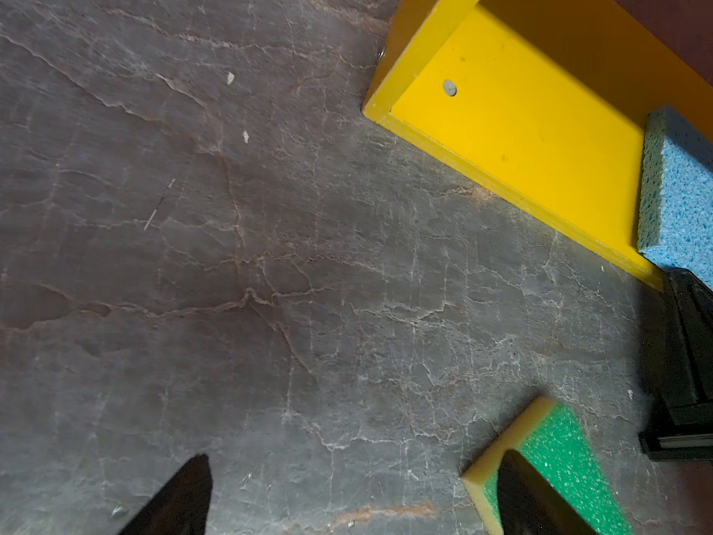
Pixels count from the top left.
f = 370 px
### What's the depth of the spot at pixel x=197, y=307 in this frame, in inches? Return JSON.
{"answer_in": 6.4}

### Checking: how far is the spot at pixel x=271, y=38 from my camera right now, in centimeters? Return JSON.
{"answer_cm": 19.6}

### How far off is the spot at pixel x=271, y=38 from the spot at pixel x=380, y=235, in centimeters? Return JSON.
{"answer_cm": 11.3}

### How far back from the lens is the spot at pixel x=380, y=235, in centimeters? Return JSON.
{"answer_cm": 20.3}

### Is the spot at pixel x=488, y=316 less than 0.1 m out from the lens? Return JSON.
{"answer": false}

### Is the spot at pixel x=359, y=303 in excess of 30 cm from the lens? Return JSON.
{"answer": false}

